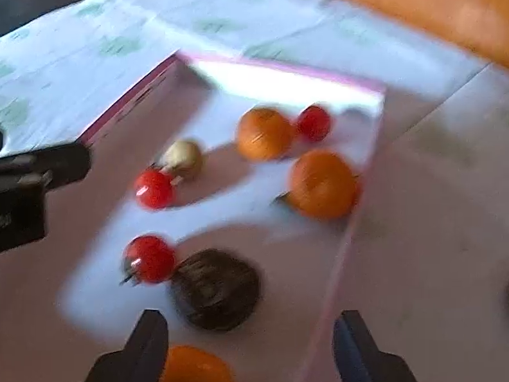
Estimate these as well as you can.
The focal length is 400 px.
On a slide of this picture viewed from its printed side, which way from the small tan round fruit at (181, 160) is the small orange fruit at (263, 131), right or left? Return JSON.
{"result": "right"}
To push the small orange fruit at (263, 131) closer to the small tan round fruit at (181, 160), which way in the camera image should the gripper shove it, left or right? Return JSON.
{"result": "left"}
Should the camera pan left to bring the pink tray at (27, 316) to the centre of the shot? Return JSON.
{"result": "yes"}
